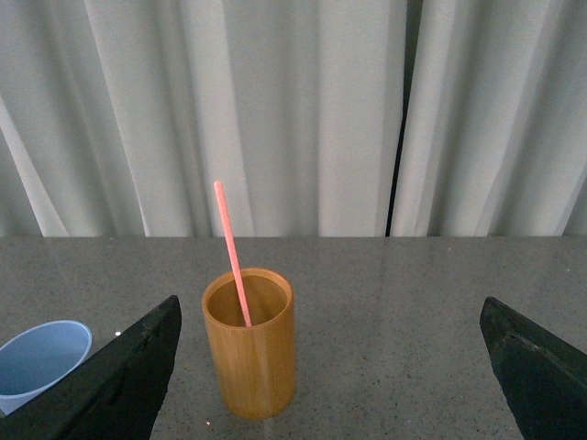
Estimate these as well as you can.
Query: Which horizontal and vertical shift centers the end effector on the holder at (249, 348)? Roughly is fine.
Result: 4 centimeters left; 17 centimeters down
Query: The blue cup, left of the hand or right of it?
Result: left
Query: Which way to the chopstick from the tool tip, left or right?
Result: left
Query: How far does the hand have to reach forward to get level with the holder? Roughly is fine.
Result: around 13 centimeters
